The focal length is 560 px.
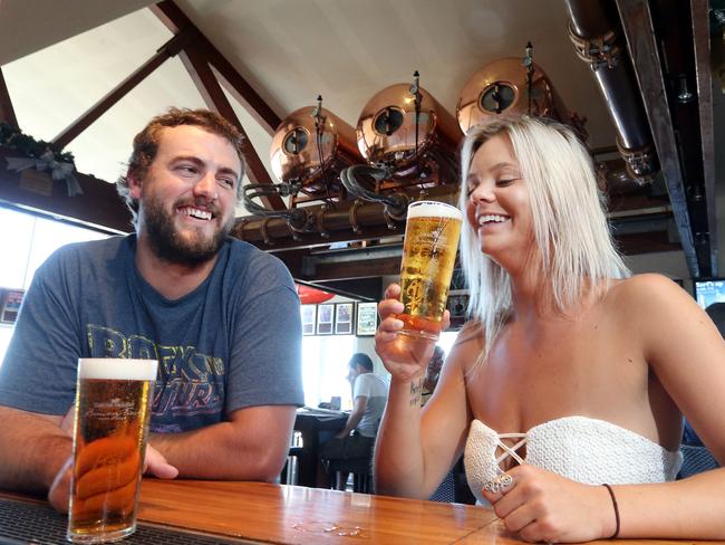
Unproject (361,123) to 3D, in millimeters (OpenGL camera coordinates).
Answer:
(-3, 932, -3508)

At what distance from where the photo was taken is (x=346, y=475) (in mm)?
5113

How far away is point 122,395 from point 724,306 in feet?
7.29

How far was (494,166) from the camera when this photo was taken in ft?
4.24

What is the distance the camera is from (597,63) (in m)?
2.08

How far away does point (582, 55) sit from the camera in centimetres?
209

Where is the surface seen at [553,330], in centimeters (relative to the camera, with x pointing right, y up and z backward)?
(43, -13, -125)

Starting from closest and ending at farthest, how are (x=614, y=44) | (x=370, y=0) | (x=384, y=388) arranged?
(x=614, y=44) → (x=370, y=0) → (x=384, y=388)

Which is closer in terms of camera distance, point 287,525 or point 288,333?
point 287,525

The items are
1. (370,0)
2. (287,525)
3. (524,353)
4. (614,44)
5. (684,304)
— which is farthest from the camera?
(370,0)

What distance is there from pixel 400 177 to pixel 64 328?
97.9 inches

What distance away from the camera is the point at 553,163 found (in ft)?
4.14

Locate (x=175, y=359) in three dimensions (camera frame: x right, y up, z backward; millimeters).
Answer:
(-469, -217, -1406)

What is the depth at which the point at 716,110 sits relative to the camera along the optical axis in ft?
12.4

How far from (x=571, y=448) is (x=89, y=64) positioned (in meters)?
5.90

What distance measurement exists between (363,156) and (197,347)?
102 inches

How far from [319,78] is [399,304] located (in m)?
4.19

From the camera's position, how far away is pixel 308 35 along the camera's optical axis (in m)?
4.52

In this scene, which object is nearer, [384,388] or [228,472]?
[228,472]

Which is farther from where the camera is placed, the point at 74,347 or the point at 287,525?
the point at 74,347

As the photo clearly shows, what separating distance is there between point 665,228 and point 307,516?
180 inches

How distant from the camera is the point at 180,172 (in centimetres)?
154

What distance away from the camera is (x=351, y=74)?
4621mm
